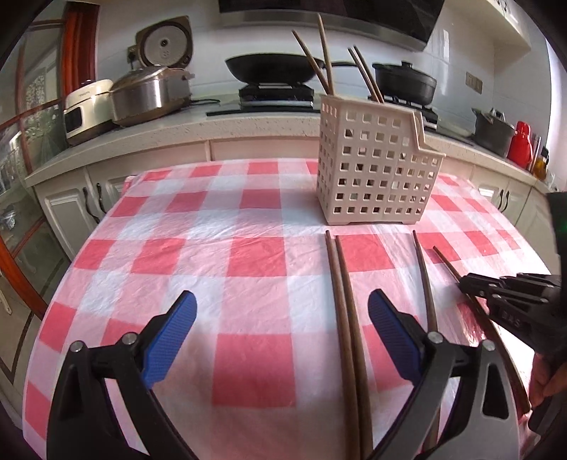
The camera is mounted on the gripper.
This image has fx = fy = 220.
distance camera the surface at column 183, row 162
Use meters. Estimated at 0.43 m.
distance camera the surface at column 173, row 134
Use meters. Estimated at 0.37 m.
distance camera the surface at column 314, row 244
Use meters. Estimated at 0.23 m.
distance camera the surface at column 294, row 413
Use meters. Estimated at 0.11 m.
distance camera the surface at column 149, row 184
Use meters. Estimated at 0.36 m.
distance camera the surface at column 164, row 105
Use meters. Estimated at 0.54 m.
